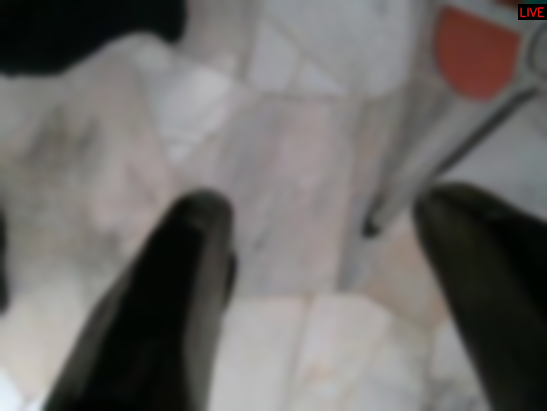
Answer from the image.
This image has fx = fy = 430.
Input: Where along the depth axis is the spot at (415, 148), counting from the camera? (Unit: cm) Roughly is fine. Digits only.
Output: 73
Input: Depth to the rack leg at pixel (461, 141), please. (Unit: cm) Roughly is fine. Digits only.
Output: 51
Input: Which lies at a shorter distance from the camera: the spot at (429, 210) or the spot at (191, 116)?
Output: spot at (429, 210)
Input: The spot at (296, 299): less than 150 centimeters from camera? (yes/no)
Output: Yes
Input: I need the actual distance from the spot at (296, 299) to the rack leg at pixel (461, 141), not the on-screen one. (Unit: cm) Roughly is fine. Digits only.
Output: 35
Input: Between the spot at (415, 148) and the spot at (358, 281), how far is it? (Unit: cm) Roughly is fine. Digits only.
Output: 24
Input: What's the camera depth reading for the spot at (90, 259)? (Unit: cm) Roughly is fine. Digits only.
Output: 63
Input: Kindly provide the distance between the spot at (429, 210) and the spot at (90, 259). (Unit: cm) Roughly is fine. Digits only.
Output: 61
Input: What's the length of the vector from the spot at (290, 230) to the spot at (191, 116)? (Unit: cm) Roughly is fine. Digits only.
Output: 23
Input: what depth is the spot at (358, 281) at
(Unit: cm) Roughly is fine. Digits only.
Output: 72
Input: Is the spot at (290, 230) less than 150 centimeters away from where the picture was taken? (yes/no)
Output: Yes
